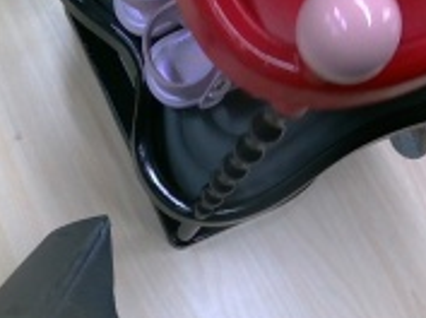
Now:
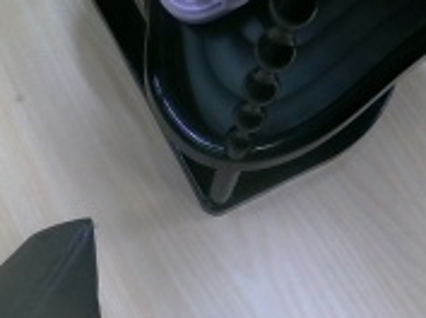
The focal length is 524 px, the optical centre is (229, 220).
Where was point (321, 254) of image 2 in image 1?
[263, 285]
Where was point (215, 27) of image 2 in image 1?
[191, 110]
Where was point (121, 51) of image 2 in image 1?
[108, 102]
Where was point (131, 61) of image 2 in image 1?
[116, 112]
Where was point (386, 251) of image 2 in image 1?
[316, 286]
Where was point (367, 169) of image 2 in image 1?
[306, 217]
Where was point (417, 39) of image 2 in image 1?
[344, 141]
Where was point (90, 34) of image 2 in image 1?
[82, 84]
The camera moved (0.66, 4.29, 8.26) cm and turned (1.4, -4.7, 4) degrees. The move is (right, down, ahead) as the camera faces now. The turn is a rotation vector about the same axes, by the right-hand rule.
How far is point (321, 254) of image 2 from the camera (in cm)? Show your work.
Match in image 1: (263, 285)
Lens distortion: small
With the camera's turn undone = (263, 285) rotated by (-1.4, 4.7, -4) degrees = (312, 295)
Shift in y = 295 - 254 = 41 px
Pixels from centre = 295 - 220 = 75 px
Depth = (focal length × move down - pixels from centre × move ahead) / shift = (524 × 4.29 - 75 × 8.26) / 41 = (2247.96 - 619.5) / 41 = 1628.46 / 41 = 39.7 cm
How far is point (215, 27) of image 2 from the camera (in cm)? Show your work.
Match in image 1: (191, 110)
Lens distortion: small
With the camera's turn undone = (191, 110) rotated by (-1.4, 4.7, -4) degrees = (227, 125)
Shift in y = 125 - 27 = 98 px
Pixels from centre = 125 - 220 = -95 px
Depth = (focal length × move down - pixels from centre × move ahead) / shift = (524 × 4.29 - (-95) × 8.26) / 98 = (2247.96 - (-784.7)) / 98 = 3032.66 / 98 = 30.9 cm
